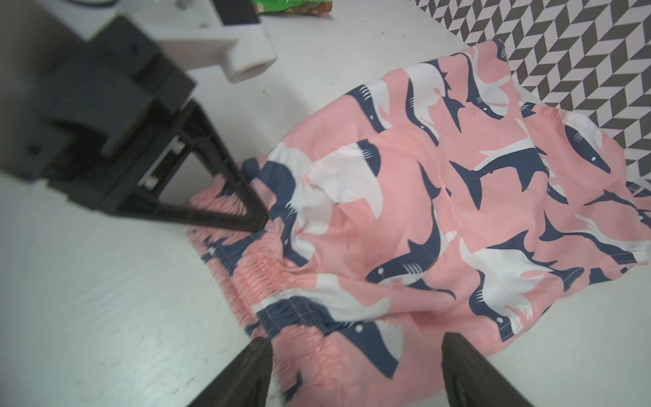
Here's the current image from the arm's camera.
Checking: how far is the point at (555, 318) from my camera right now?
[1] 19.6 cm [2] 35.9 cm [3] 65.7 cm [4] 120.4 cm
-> 1
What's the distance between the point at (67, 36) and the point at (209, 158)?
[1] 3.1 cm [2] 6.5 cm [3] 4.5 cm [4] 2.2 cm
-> 2
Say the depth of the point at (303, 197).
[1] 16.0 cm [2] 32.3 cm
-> 1
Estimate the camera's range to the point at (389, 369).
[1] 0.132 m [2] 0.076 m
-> 1
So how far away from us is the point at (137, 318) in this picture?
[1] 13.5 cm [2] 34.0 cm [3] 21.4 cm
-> 1
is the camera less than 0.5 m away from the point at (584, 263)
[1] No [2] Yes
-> 2
